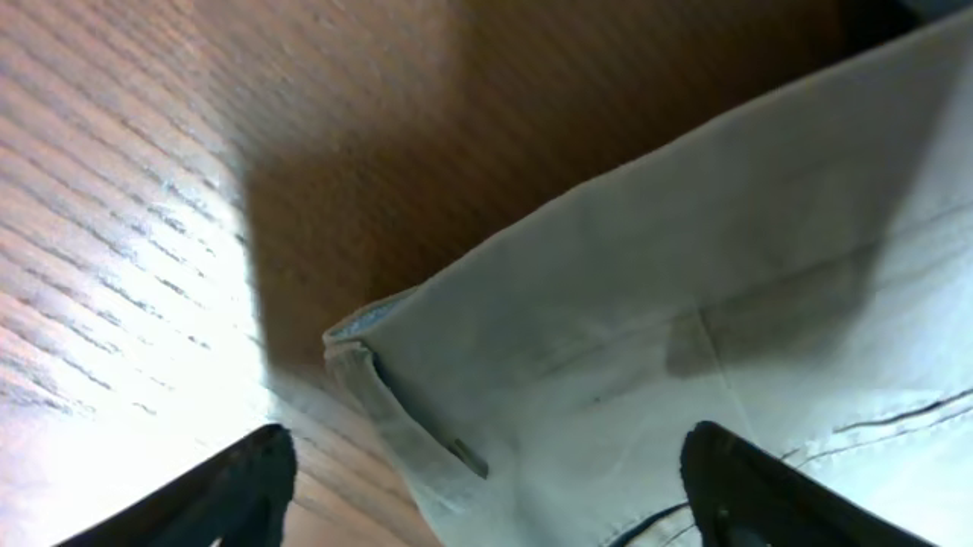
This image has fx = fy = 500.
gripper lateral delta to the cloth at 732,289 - right: 7 cm
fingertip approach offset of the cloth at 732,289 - 5 cm
